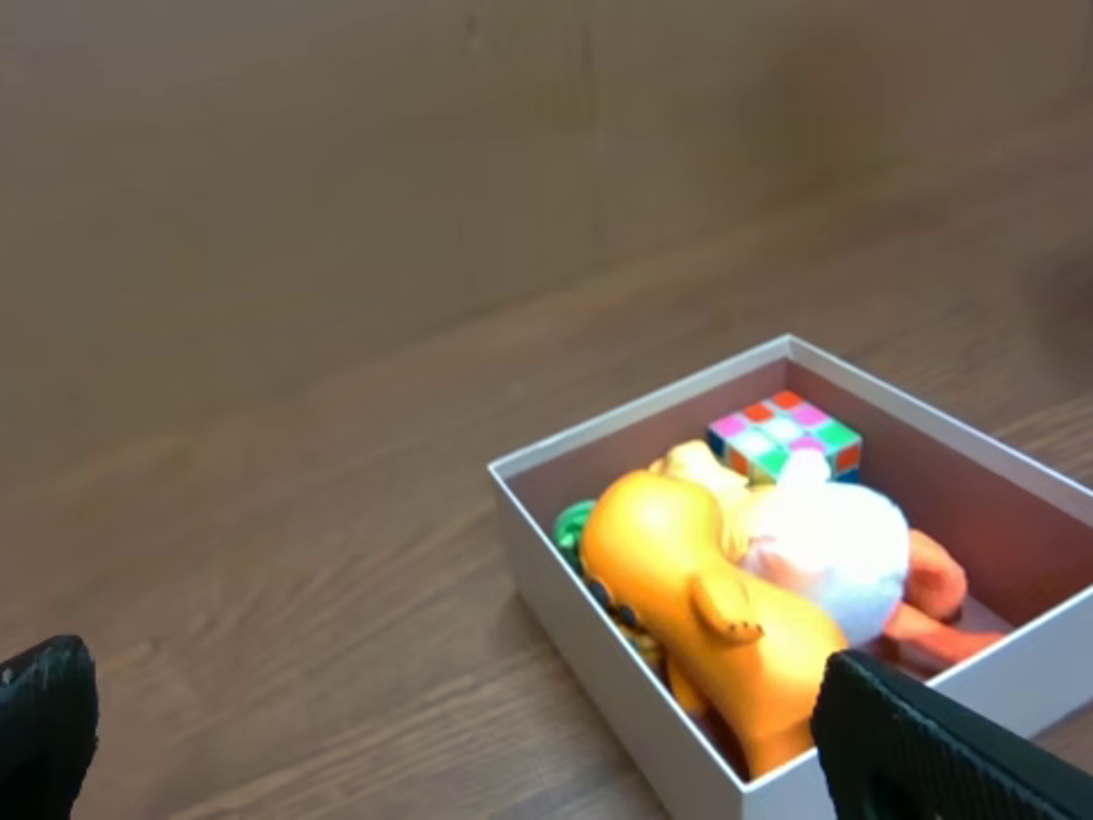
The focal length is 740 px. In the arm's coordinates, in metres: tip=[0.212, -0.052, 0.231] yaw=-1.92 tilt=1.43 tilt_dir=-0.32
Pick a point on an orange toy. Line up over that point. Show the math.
Orange toy: at (748, 638)
Where the gripper would land: below the picture
Offset right in the picture ~ 0.079 m
Offset up in the picture ~ 0.119 m
Picture right, in the arm's axes = (cos(yaw), sin(yaw)) = (cos(-1.92), sin(-1.92)) = (-0.342, -0.940)
Picture up, in the arm's axes = (-sin(yaw), cos(yaw)) = (0.940, -0.342)
Move = offset right * picture right + offset up * picture up = 0.079 * (-0.342, -0.940) + 0.119 * (0.940, -0.342) = (0.085, -0.115) m
Target = tip + move = (0.212, -0.052) + (0.085, -0.115) = (0.297, -0.167) m
Length of the move = sqrt(0.085**2 + (-0.115)**2) = 0.143 m
Already lined up (within 0.02 m)? 0.143 >= 0.02, so no
